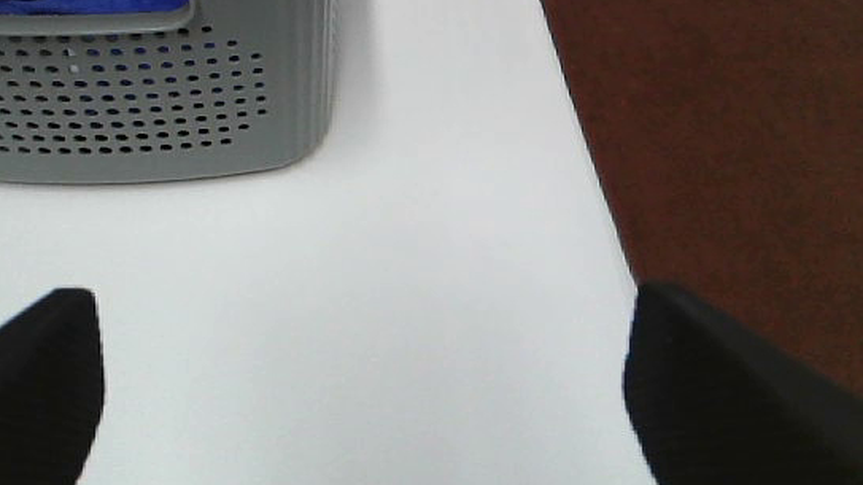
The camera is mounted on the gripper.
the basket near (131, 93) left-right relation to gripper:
left
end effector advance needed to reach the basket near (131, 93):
26 cm
